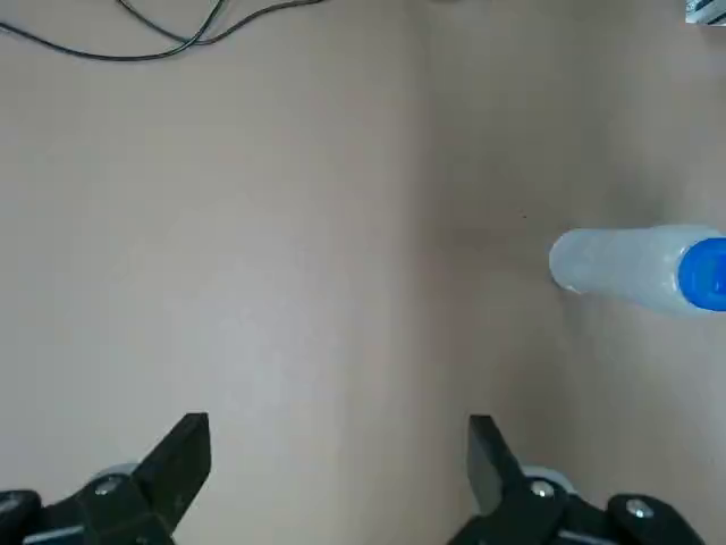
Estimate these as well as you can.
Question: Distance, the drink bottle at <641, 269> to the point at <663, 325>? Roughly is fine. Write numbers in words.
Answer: Twenty-seven centimetres.

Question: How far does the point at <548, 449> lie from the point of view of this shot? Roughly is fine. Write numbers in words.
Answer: Sixty-two centimetres.

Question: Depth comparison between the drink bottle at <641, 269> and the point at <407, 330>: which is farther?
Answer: The point at <407, 330>.

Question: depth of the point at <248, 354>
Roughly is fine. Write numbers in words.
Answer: Sixty centimetres.

